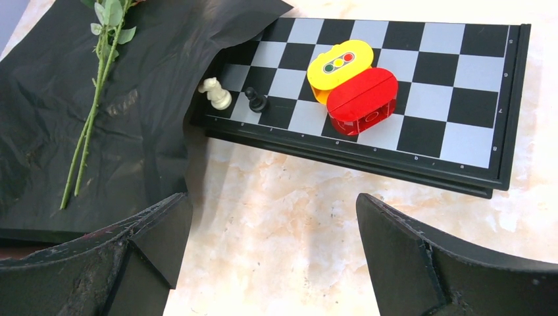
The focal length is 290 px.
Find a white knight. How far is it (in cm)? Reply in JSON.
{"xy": [220, 97], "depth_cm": 31.6}
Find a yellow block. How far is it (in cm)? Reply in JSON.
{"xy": [345, 60], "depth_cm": 26.3}
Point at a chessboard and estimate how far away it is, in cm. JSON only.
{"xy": [440, 146], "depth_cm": 24.6}
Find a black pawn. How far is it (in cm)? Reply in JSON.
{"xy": [258, 100], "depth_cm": 30.4}
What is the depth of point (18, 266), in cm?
5.1
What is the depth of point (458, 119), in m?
0.25
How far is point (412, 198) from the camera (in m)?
0.27
